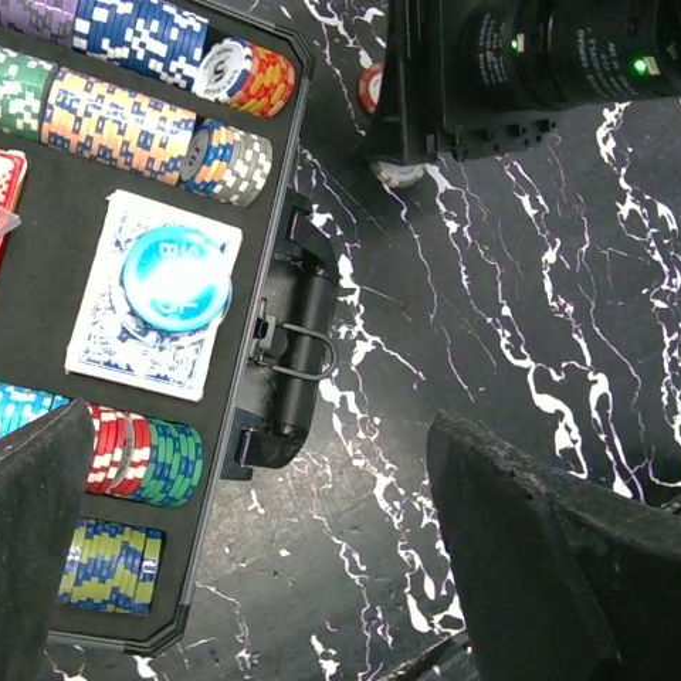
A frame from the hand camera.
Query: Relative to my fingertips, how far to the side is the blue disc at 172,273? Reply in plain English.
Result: Should be 40 millimetres to the left.
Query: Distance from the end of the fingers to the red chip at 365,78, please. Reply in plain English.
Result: Around 326 millimetres to the red chip at 365,78.
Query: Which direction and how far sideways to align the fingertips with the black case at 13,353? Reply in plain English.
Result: 113 millimetres to the left to line up with the black case.
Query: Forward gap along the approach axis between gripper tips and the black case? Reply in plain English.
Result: 96 millimetres along the approach axis.
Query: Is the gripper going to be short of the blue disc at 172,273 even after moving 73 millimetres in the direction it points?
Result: Yes
